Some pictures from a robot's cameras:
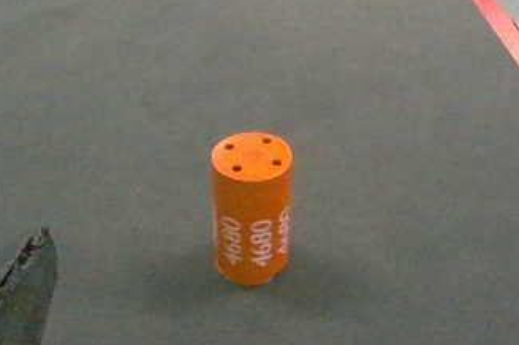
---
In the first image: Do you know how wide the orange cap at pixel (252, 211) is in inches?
1.7 inches.

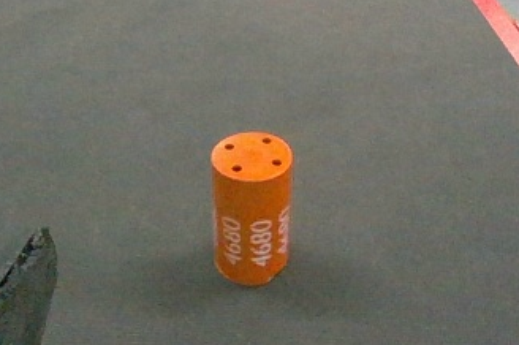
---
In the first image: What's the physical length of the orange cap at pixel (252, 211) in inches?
3.6 inches.

